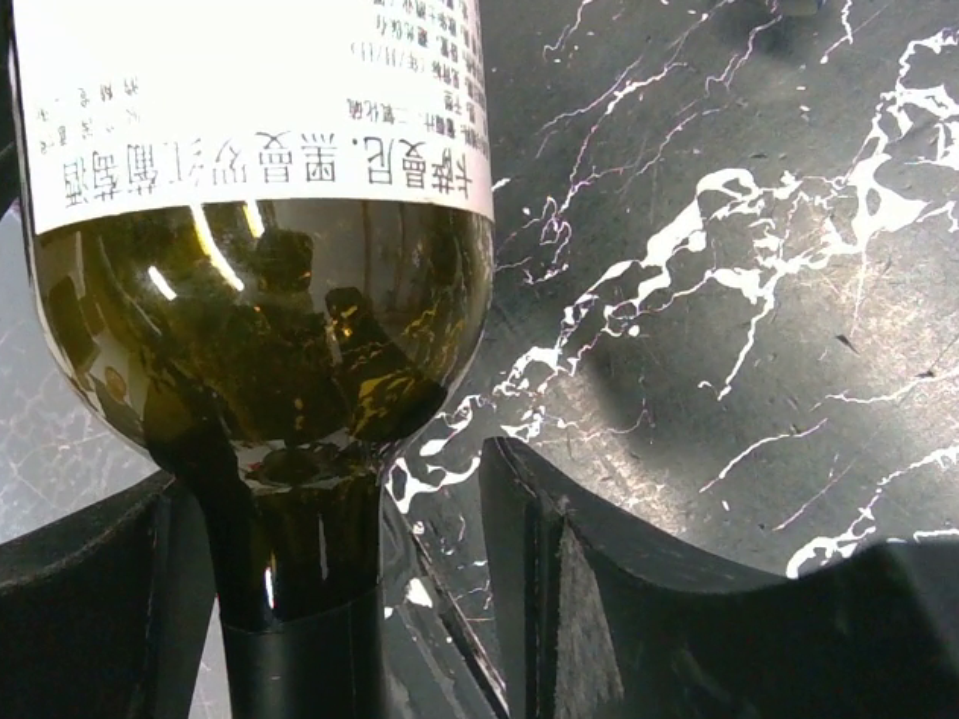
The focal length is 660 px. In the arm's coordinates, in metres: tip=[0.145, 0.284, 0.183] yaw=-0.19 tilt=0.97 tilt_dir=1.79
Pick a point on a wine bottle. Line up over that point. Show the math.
Wine bottle: pixel (257, 174)
Where the gripper would land: (560, 406)
Error right in the picture: about 0.025 m, ignoring height (the point only appears left of the landing spot because of the viewpoint)
Error up in the picture: about 0.043 m
Picture right, in the arm's axes = (cos(yaw), sin(yaw)) = (cos(-0.19), sin(-0.19)) = (0.982, -0.189)
Picture up, in the arm's axes = (-sin(yaw), cos(yaw)) = (0.189, 0.982)
Move = error right * picture right + error up * picture up = 0.025 * (0.982, -0.189) + 0.043 * (0.189, 0.982) = (0.033, 0.038) m
New position = tip + move = (0.145, 0.284) + (0.033, 0.038) = (0.178, 0.322) m
Distance to move = sqrt(0.033^2 + 0.038^2) = 0.050 m
Lined up to begin with (within 0.02 m)? 0.050 >= 0.02, so no
